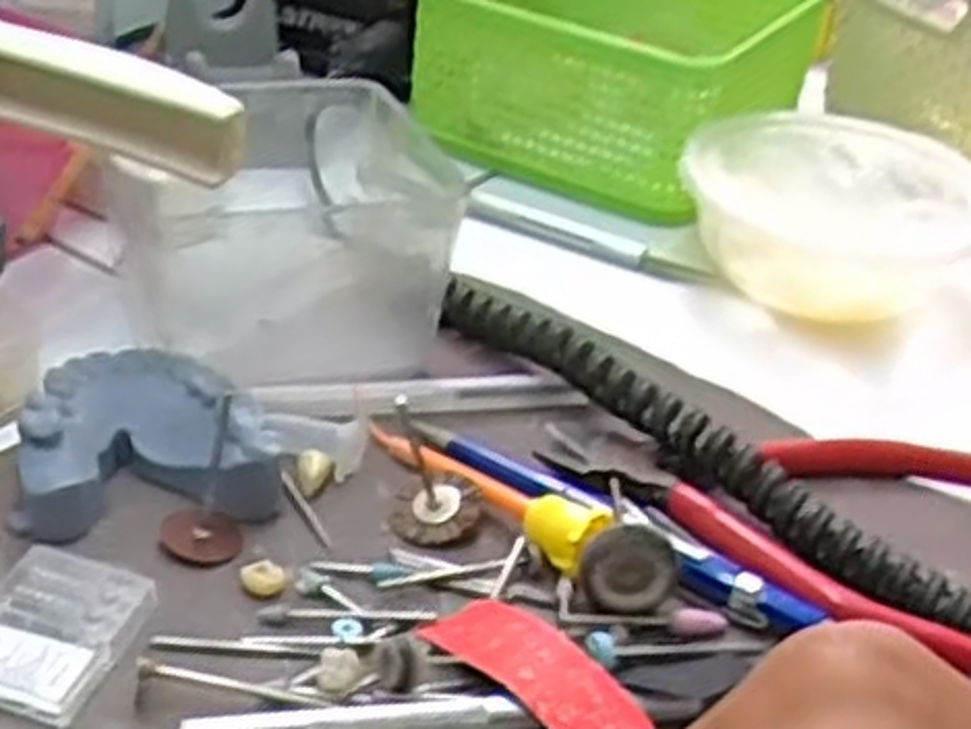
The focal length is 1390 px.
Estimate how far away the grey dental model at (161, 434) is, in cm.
37.0
